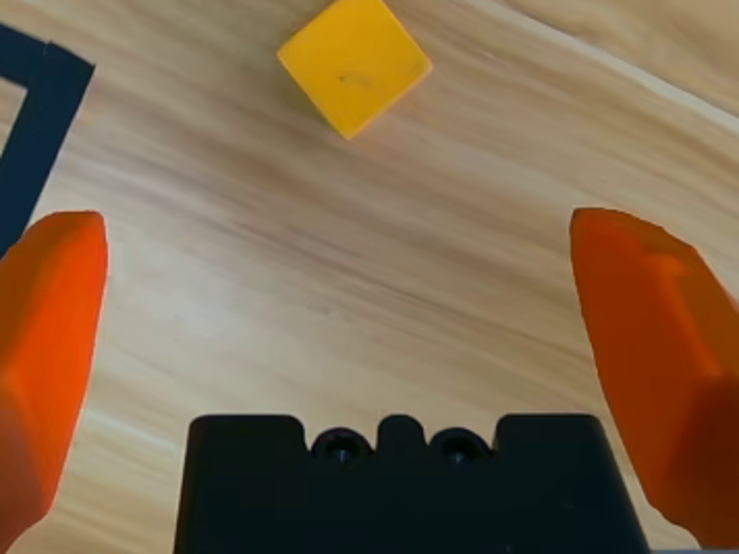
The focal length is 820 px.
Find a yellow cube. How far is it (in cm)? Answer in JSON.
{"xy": [356, 61], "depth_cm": 27.9}
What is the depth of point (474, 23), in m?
0.319
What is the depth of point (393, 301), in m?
0.334
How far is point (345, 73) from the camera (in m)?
0.280
